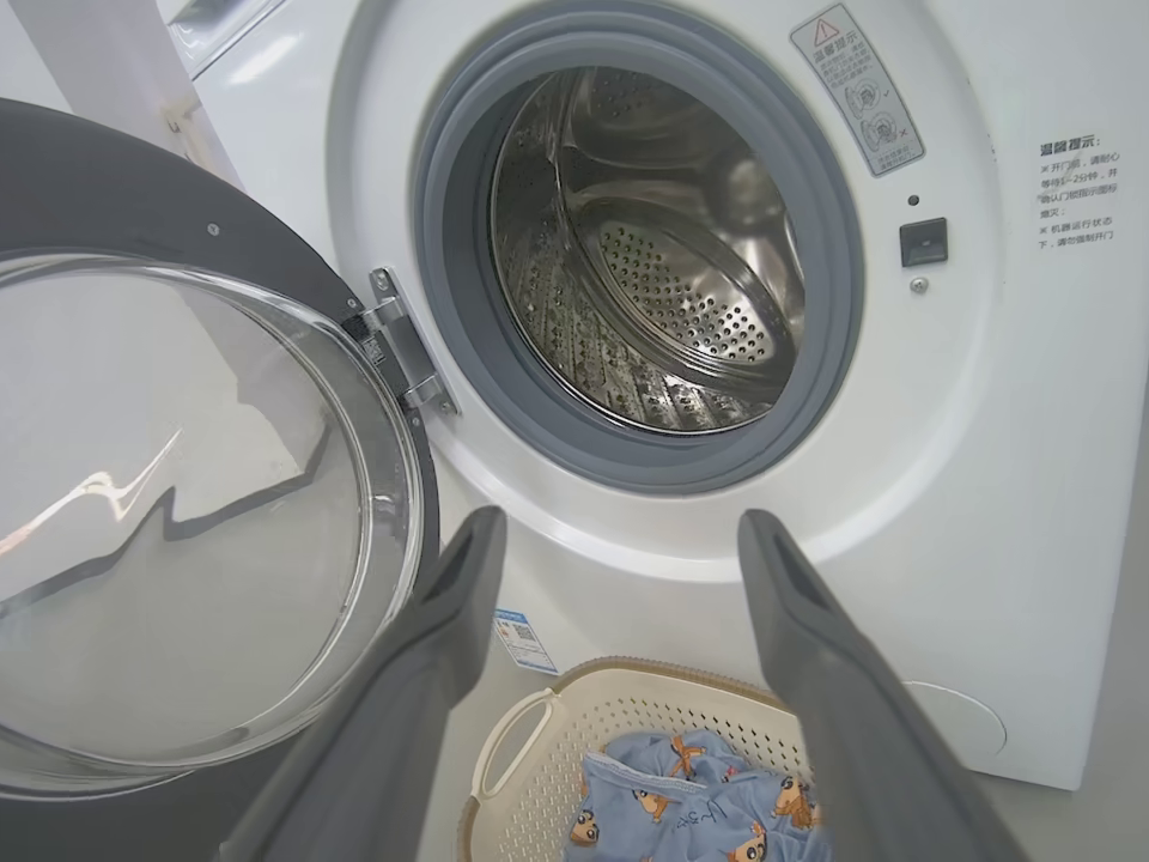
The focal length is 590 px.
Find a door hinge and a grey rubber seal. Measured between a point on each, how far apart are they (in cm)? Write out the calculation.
Door hinge: pixel (380, 327), depth ≈ 46.9 cm
Grey rubber seal: pixel (639, 37), depth ≈ 29.5 cm
Offset in the image plane ≈ 23.1 cm
Depth offset = 46.9 - 29.5 = 17.4 cm
Total distance = √(offset in the image plane² + depth offset²) = √(23.1² + 17.4²) = 28.9 cm
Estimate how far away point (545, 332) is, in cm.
66.6
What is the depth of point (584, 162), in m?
0.65
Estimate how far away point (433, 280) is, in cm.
45.2
